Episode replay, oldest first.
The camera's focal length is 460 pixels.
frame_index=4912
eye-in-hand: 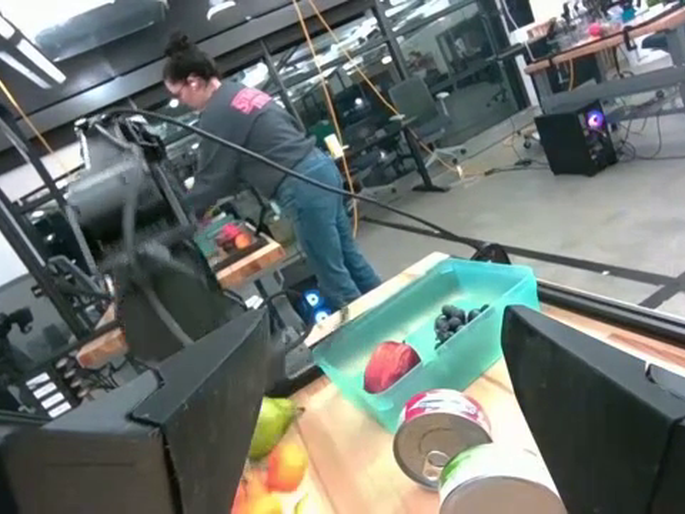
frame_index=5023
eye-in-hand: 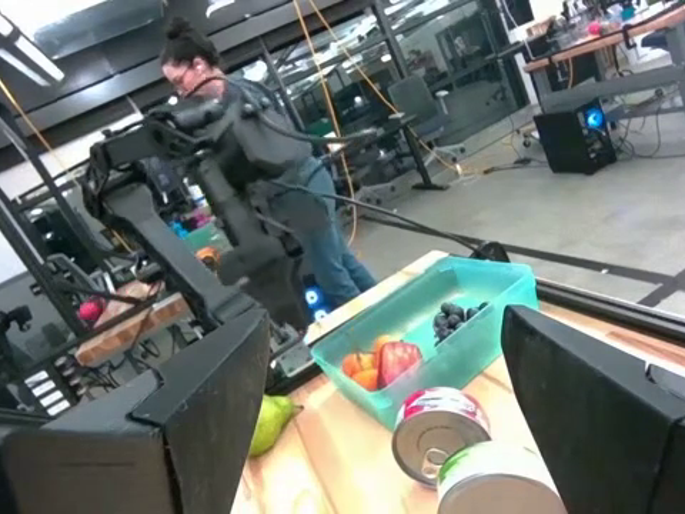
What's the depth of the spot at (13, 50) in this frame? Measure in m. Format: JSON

{"answer_m": 3.20}

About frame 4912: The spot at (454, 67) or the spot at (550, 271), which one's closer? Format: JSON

{"answer": "spot at (550, 271)"}

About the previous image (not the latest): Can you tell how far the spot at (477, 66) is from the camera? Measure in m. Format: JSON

{"answer_m": 5.04}

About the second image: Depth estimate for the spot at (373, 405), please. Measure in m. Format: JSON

{"answer_m": 0.49}

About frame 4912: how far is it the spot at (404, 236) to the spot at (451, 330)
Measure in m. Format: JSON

{"answer_m": 3.39}

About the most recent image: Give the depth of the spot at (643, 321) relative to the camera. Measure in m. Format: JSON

{"answer_m": 0.46}

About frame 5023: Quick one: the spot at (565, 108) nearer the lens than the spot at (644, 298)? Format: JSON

{"answer": false}

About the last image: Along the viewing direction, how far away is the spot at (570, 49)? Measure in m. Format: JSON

{"answer_m": 3.11}

